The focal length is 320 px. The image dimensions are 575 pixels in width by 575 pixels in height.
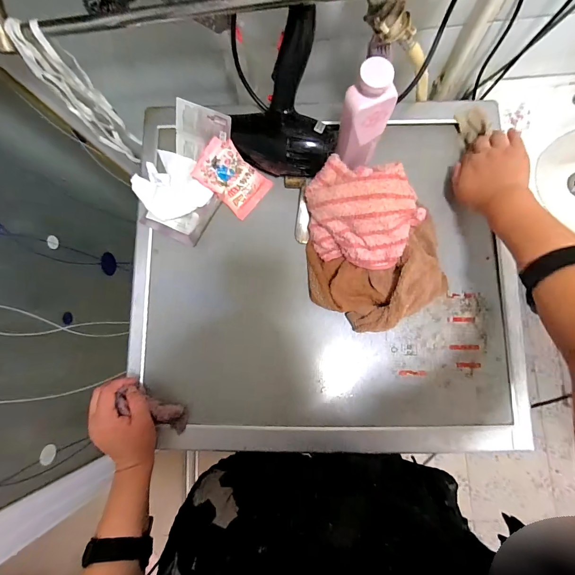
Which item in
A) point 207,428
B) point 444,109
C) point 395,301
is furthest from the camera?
point 444,109

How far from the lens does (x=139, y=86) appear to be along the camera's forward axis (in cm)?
62.7

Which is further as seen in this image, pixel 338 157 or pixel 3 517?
pixel 3 517

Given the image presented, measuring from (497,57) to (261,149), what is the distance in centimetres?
48.1

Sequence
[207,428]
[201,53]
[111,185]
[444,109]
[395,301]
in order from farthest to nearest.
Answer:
1. [111,185]
2. [201,53]
3. [444,109]
4. [207,428]
5. [395,301]

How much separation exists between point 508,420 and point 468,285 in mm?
198

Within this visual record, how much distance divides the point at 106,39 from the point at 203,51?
16.8 cm

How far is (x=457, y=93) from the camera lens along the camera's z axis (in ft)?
2.226

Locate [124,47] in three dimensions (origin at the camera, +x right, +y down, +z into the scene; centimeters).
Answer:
(-29.2, -43.1, 57.6)

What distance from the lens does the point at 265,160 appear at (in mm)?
497

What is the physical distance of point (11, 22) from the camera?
35.3 cm

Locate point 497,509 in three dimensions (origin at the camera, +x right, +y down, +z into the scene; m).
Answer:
(0.767, 0.810, 1.173)

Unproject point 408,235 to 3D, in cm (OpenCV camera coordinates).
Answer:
(16.6, -7.1, 44.0)

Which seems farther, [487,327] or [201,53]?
[201,53]

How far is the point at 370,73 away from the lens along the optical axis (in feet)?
1.156

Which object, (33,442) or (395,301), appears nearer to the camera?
(395,301)

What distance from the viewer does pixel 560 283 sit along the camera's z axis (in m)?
0.318

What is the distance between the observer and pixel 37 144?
613 millimetres

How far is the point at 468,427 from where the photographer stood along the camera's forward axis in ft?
1.494

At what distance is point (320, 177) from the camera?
46.2 cm

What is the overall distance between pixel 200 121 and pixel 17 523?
0.713 meters

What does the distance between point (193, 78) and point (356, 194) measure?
0.484 m

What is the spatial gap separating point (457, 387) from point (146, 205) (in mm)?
541
